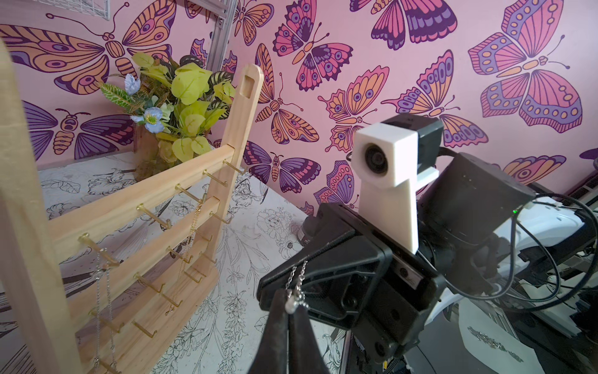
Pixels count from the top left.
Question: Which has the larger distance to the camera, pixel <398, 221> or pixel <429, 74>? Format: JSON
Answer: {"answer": "pixel <429, 74>"}

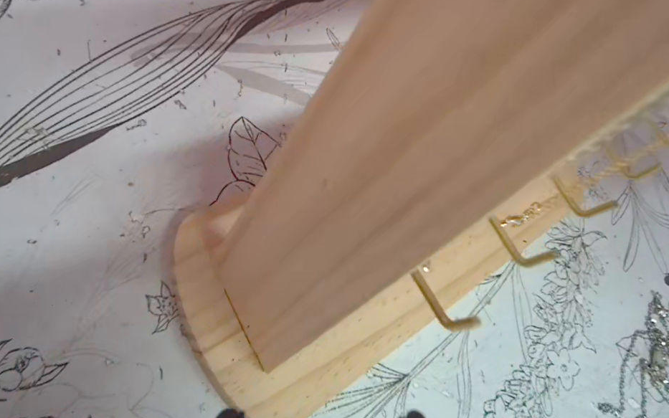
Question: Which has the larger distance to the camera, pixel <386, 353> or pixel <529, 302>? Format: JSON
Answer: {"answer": "pixel <529, 302>"}

